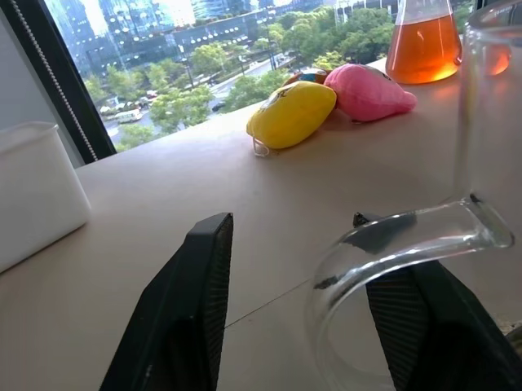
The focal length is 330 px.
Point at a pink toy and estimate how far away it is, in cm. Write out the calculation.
Position in the image: (369, 95)
Opposite edges: (332, 71), (392, 114)
Span in pixels = √((392 − 332)² + (114 − 71)²) = 74 px
Physical span ≈ 8.2 cm
Depth = focal length × physical span / span in pixels = 330 × 8.2 / 74 = 36.6 cm
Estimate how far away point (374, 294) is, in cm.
8.2
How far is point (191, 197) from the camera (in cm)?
29.6
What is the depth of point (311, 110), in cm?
33.4
